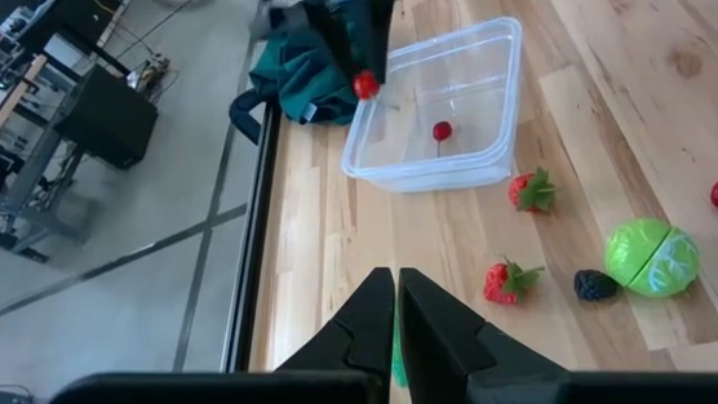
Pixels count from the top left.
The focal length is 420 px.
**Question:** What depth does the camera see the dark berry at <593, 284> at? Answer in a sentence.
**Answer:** In this image, the depth of the dark berry at <593, 284> is roughly 28.4 cm.

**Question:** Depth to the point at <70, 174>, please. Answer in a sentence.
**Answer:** The estimated depth of the point at <70, 174> from the camera is 344.3 cm.

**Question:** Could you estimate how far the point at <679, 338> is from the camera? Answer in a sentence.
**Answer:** The distance from the camera to the point at <679, 338> comes out to 25.8 cm.

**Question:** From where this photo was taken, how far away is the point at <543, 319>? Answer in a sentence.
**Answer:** Measured from the camera, the point at <543, 319> is 31.0 cm away.

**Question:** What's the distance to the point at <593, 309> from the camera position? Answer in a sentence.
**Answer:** In camera coordinates, the point at <593, 309> has a depth of 29.4 cm.

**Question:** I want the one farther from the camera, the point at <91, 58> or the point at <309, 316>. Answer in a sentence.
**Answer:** Given the point at <91, 58> and the point at <309, 316>, the farther one from the lens is the point at <91, 58>.

